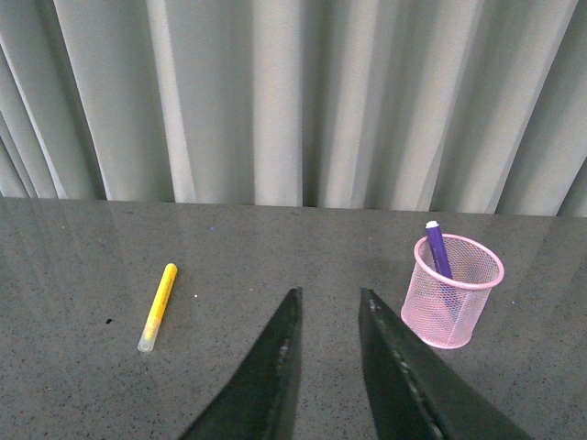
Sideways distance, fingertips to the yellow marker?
Left by 16.4 cm
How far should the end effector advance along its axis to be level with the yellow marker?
Approx. 24.7 cm
